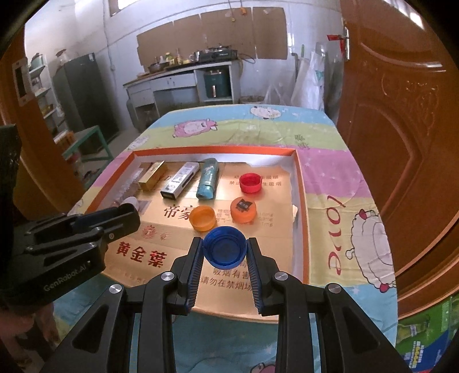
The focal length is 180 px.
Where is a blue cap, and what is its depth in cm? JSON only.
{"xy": [225, 244], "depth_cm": 12.4}
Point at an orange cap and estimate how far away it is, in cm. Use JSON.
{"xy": [243, 207], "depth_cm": 20.0}
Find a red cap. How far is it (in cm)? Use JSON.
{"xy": [249, 182], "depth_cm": 24.0}
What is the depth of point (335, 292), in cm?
6.0
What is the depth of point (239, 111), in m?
0.470
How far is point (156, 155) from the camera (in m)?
0.309
